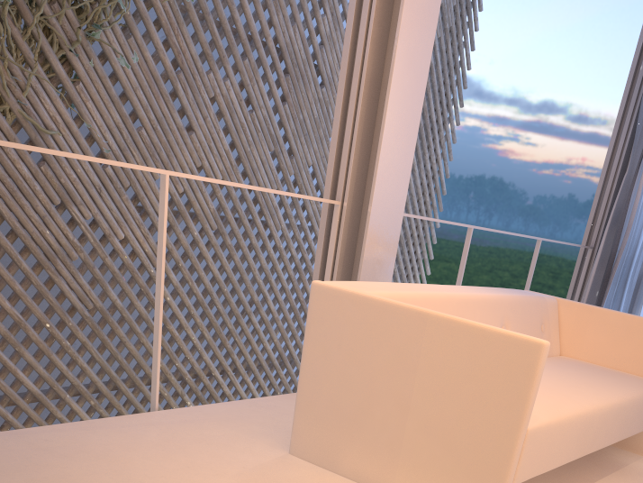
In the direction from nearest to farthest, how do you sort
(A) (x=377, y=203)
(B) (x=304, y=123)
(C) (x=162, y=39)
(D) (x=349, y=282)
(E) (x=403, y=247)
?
(D) (x=349, y=282), (A) (x=377, y=203), (B) (x=304, y=123), (C) (x=162, y=39), (E) (x=403, y=247)

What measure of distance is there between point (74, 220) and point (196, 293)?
75 centimetres

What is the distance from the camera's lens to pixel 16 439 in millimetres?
1386

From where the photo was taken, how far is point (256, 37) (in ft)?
13.5

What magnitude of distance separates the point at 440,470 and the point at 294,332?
342 cm

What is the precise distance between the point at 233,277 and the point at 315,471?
275 cm

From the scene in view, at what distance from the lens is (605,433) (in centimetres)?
159

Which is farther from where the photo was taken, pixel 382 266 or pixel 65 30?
pixel 65 30

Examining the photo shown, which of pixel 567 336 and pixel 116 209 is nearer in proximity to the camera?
pixel 567 336

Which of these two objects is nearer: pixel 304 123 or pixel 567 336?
pixel 567 336

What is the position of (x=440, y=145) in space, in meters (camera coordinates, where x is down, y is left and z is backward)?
(-0.63, -0.86, -6.07)

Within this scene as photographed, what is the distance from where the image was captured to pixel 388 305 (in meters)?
1.41

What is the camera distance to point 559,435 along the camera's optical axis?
4.49 feet

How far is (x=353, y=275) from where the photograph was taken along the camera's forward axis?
2.18 m

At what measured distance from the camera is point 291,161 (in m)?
4.47

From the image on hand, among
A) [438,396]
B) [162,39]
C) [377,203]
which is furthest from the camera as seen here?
[162,39]

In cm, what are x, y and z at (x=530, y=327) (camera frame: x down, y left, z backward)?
(20, -55, -202)

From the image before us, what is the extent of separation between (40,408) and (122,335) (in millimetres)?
500

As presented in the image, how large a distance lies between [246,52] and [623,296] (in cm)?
205

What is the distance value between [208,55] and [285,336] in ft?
4.88

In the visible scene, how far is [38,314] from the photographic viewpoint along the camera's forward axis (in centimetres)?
316

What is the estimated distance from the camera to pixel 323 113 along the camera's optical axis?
4.67 metres

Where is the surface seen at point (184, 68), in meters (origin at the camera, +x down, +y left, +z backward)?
(-0.65, 0.57, -3.74)
